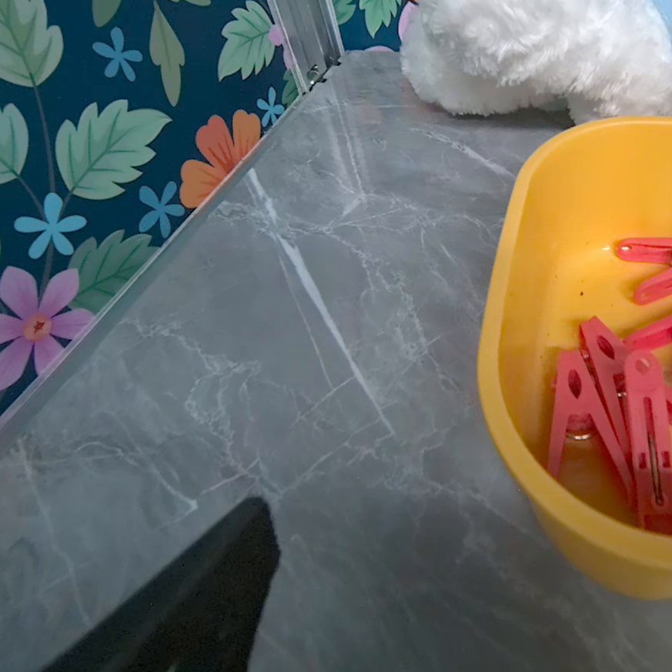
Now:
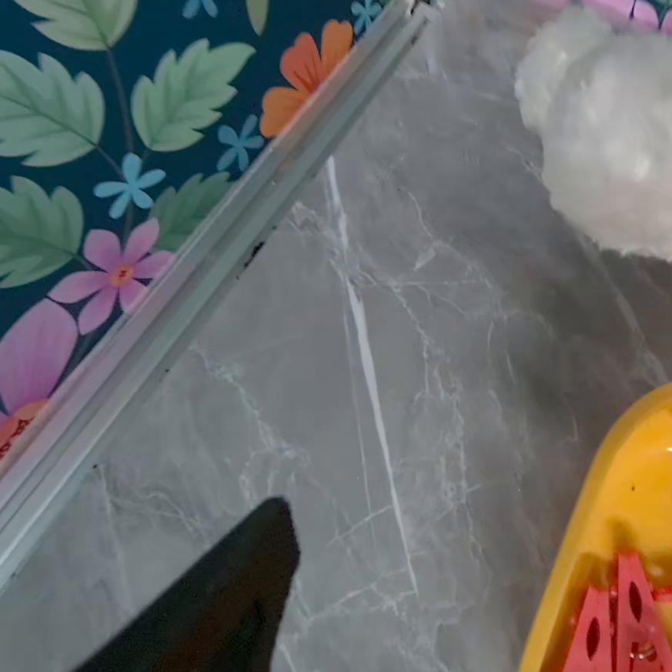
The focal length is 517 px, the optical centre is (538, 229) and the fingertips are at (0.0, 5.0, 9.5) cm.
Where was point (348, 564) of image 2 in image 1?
[316, 435]
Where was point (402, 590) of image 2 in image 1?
[378, 436]
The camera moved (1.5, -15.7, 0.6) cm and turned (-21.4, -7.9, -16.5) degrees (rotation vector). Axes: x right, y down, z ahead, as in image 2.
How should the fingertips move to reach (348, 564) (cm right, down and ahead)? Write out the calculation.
In image 1: (316, 435)
Lens distortion: small
Corrected for the turn = (316, 435) rotated by (21.4, 7.9, 16.5) degrees = (387, 176)
Shift in y = 176 − 564 = -388 px
Pixels from centre = 176 − 229 = -53 px
Depth = (focal length × move down − pixels from centre × move ahead) ÷ shift = (517 × (-15.7) − (-53) × 0.6) ÷ (-388) = (-8116.9 − (-31.8)) ÷ (-388) = -8085.1 ÷ (-388) = 20.8 cm
Right of the camera ≈ -7.7 cm
Down from the camera ≈ 12.6 cm
From the fingertips = (right, down, depth) − fingertips = (-7.7, 12.6, 20.8) − (0.0, 5.0, 9.5) = (-7.7, 7.6, 11.3) cm
Would closing now pinch that exact spot? no
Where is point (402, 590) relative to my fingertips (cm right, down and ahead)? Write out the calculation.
In image 1: (378, 436)
Lens distortion: small
Corrected for the turn = (378, 436) rotated by (21.4, 7.9, 16.5) degrees = (439, 193)
Shift in y = 193 − 590 = -397 px
Pixels from centre = 193 − 229 = -36 px
Depth = (focal length × move down − pixels from centre × move ahead) ÷ shift = (517 × (-15.7) − (-36) × 0.6) ÷ (-397) = (-8116.9 − (-21.6)) ÷ (-397) = -8095.3 ÷ (-397) = 20.4 cm
Right of the camera ≈ -5.3 cm
Down from the camera ≈ 13.3 cm
From the fingertips = (right, down, depth) − fingertips = (-5.3, 13.3, 20.4) − (0.0, 5.0, 9.5) = (-5.3, 8.3, 10.9) cm
Would closing now pinch that exact spot? no
